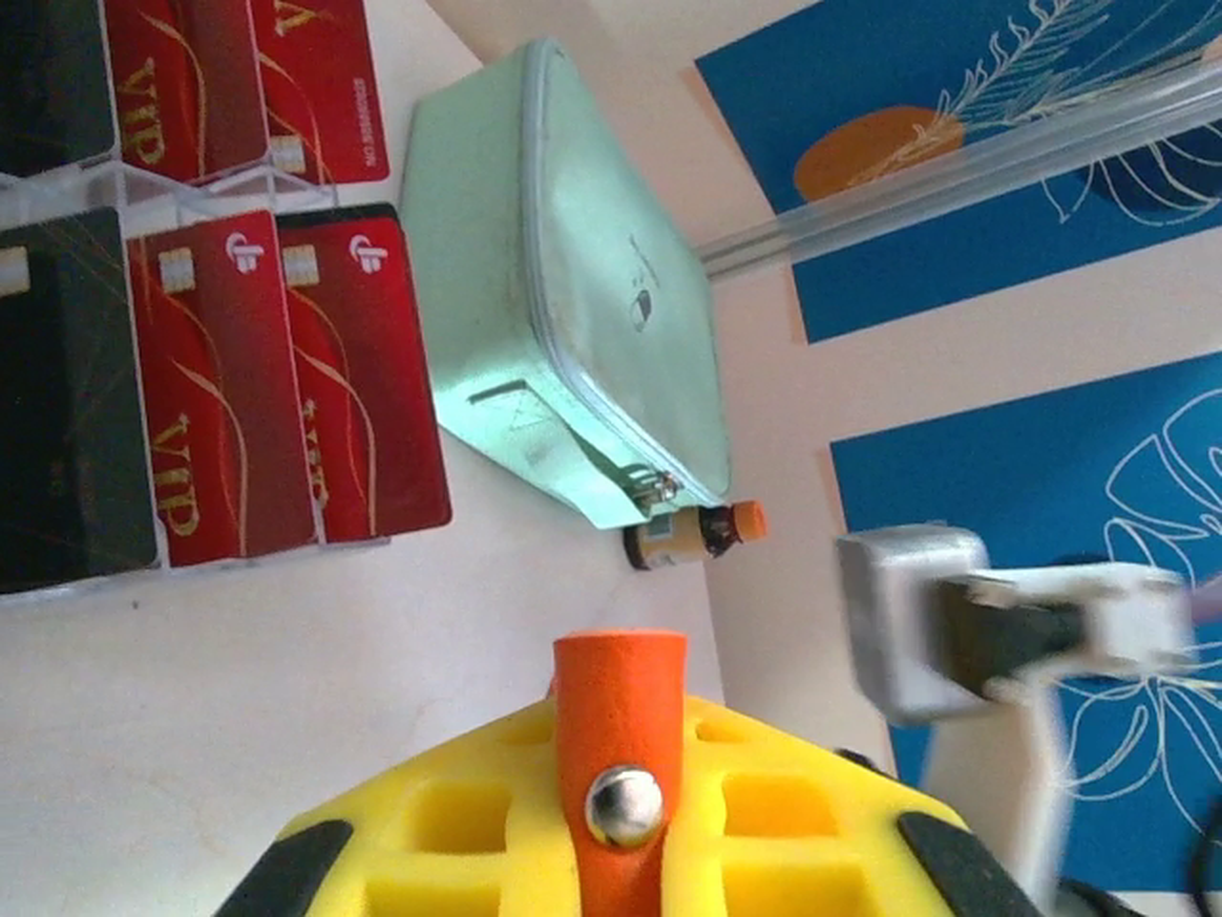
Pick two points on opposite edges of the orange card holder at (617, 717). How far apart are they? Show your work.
Actual size ~ 1.0 cm
Edge pixels: (558, 772), (682, 772)
Size in the image = 682 - 558 = 124 px
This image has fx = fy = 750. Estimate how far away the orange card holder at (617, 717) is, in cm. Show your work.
Depth = focal length * actual size / size in the image = 750 * 1.0 / 124 = 6.0 cm
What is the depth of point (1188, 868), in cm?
58.8
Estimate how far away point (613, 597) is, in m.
0.527
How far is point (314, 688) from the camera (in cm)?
28.1
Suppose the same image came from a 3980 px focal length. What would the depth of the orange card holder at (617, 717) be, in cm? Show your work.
Depth = focal length * actual size / size in the image = 3980 * 1.0 / 124 = 32.1 cm
